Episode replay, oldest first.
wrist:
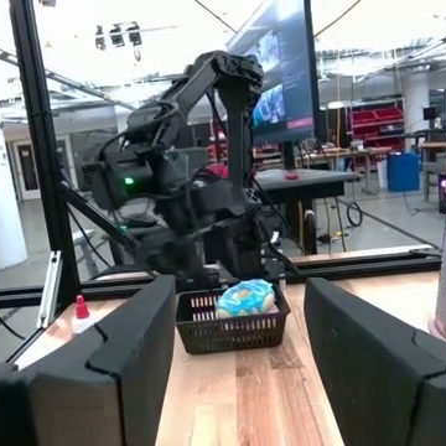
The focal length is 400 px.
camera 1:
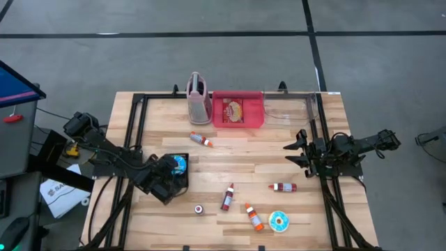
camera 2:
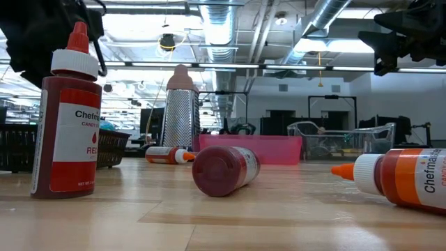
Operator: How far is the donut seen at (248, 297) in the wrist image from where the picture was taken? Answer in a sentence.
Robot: The photo places the donut seen at (248, 297) in the wrist image at a depth of 545mm.
